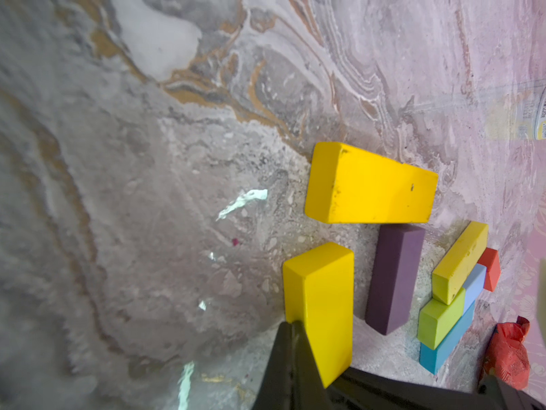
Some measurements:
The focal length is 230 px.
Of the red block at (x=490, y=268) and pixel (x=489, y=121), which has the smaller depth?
Pixel (x=489, y=121) is closer.
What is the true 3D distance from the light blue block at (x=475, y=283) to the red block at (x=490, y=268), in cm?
Straight line: 5.3 centimetres.
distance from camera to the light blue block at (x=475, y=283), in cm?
Around 22.2 centimetres.
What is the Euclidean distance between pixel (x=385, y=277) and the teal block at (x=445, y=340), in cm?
Roughly 13.9 centimetres.
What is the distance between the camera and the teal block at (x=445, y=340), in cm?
About 20.0 centimetres from the camera.
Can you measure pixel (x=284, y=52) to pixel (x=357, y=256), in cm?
Somewhere around 10.1 centimetres.
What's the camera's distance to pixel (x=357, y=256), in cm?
Roughly 12.7 centimetres.
